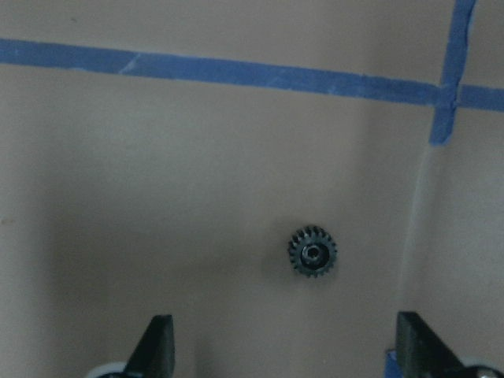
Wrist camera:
the gear offset above or below gripper aim (wrist camera) (millimeters): up: 30
the gear left or right of hand: right
forward reach from the fingertips to the gear (millimeters): 11
